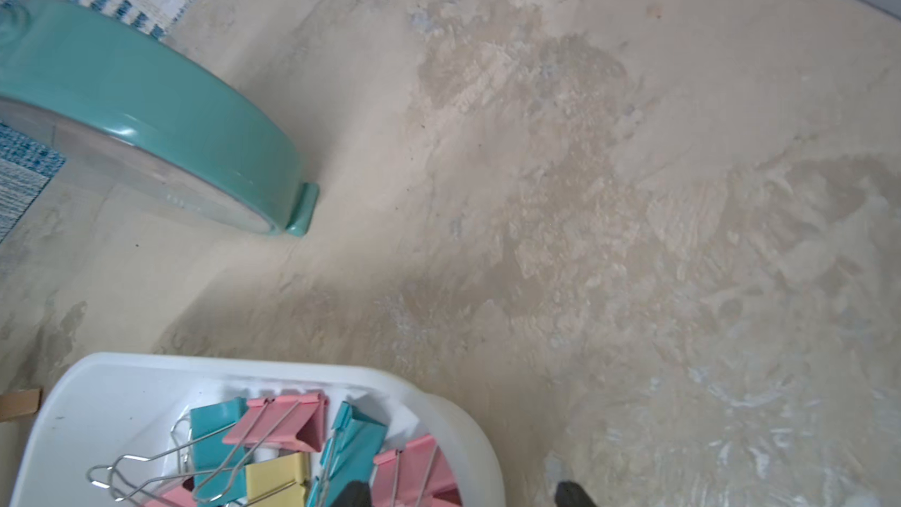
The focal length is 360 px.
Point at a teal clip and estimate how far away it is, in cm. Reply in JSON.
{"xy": [358, 435], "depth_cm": 17.2}
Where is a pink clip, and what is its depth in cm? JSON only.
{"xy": [297, 433], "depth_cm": 18.3}
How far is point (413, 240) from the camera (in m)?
0.205
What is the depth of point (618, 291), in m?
0.159
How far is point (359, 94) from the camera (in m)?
0.243
